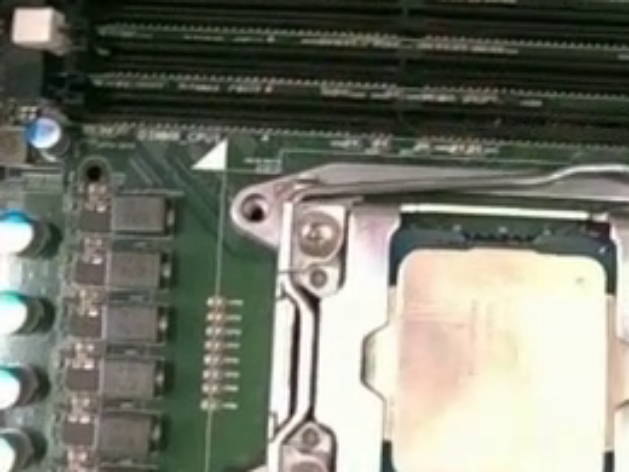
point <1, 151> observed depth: 0.187 metres
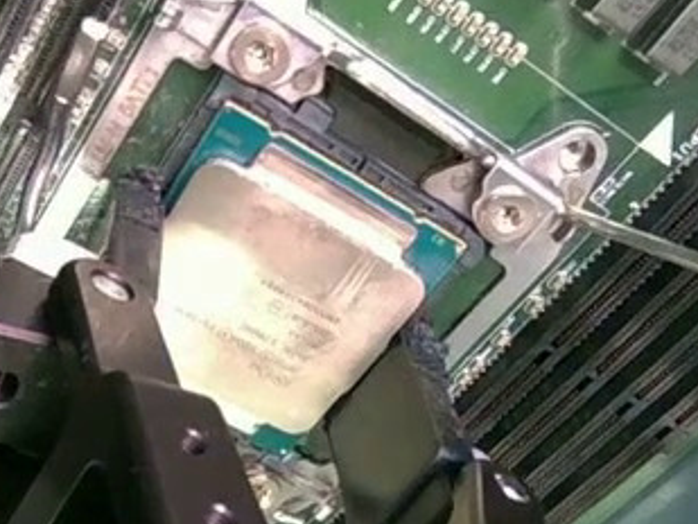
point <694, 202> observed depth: 0.152 metres
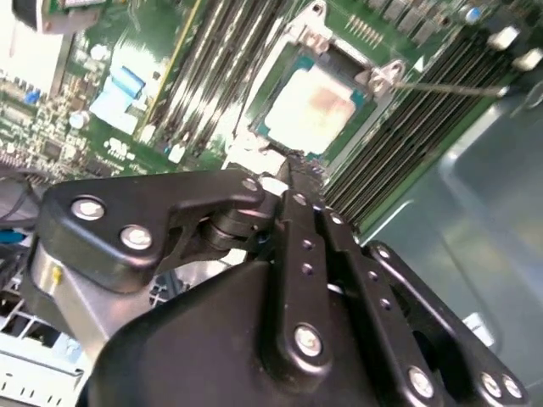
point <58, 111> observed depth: 0.209 metres
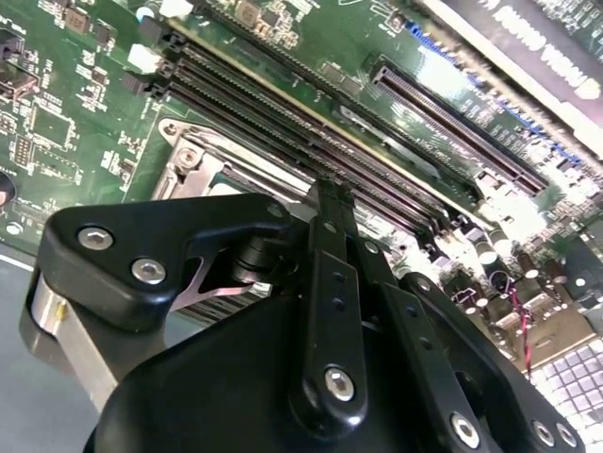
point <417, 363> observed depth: 0.074 metres
